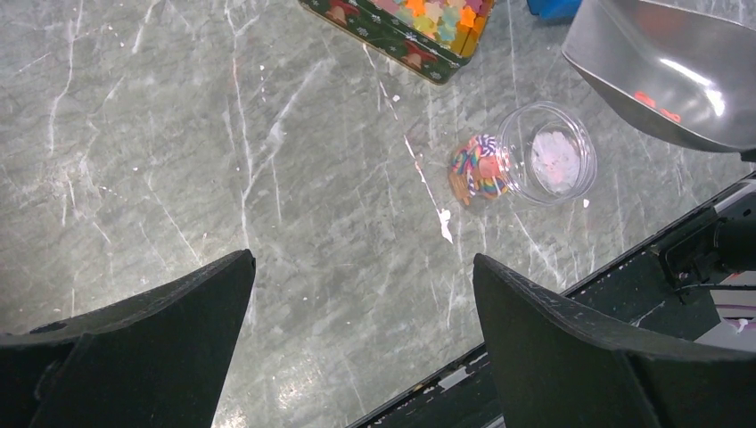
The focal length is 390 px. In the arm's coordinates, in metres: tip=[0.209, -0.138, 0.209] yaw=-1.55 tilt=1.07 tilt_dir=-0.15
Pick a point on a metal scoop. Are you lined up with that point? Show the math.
Metal scoop: pixel (662, 57)
Spot straight below the gripper: (304, 269)
Offset right in the image ≈ 0.215 m
Offset up in the image ≈ 0.144 m
Image right, in the arm's axes = (cos(yaw), sin(yaw)) = (cos(-1.55), sin(-1.55)) = (0.021, -1.000)
Image up, in the arm's axes = (-sin(yaw), cos(yaw)) = (1.000, 0.021)
Move = offset right * image right + offset up * image up = 0.215 * (0.021, -1.000) + 0.144 * (1.000, 0.021) = (0.149, -0.212) m
Goal = tip + move = (0.209, -0.138) + (0.149, -0.212) = (0.358, -0.350) m
Distance to move = sqrt(0.149^2 + (-0.212)^2) = 0.259 m
Lined up (within 0.02 m)? 0.259 >= 0.02, so no
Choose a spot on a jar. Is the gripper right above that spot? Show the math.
Jar: pixel (531, 160)
Spot straight below the gripper: (304, 269)
Offset right in the image ≈ 0.236 m
Offset up in the image ≈ 0.119 m
Image right, in the arm's axes = (cos(yaw), sin(yaw)) = (cos(-1.55), sin(-1.55)) = (0.021, -1.000)
Image up, in the arm's axes = (-sin(yaw), cos(yaw)) = (1.000, 0.021)
Move = offset right * image right + offset up * image up = 0.236 * (0.021, -1.000) + 0.119 * (1.000, 0.021) = (0.124, -0.234) m
Goal = tip + move = (0.209, -0.138) + (0.124, -0.234) = (0.333, -0.372) m
Distance to move = sqrt(0.124^2 + (-0.234)^2) = 0.265 m
Lined up (within 0.02 m)? 0.265 >= 0.02, so no
